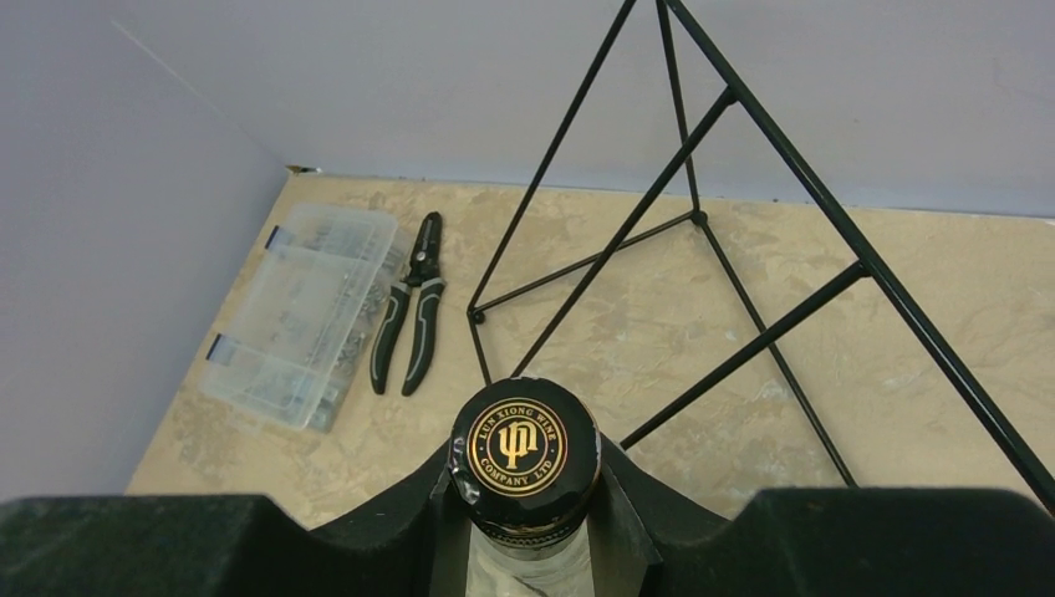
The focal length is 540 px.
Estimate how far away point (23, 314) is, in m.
0.468
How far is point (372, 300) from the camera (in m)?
0.476
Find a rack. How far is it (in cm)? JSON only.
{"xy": [870, 266], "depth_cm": 15.5}
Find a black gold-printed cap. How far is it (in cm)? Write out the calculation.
Pixel: (525, 438)
Endpoints: (524, 378), (524, 546)
Size in pixels = 546 - 378 = 168 px
True size ~ 3.1 cm
Distance from the camera = focal length * true size / size in pixels = 540 * 3.1 / 168 = 10.0 cm
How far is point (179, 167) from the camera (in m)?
0.558
